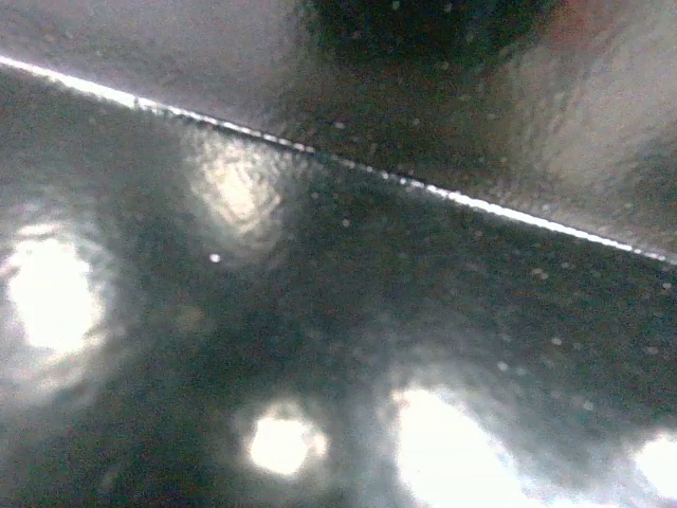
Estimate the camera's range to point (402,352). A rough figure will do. Approx. 3 centimeters
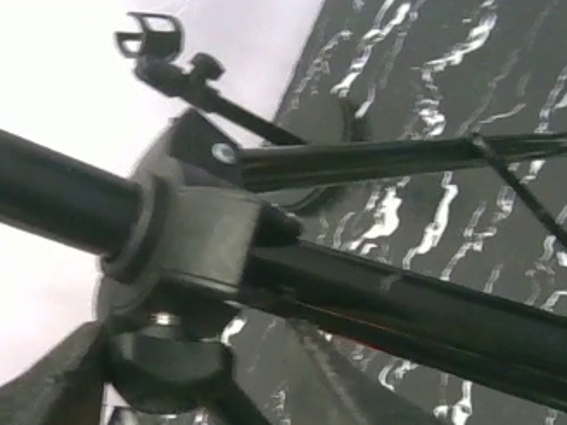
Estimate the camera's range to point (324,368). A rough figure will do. Approx. 11 centimeters
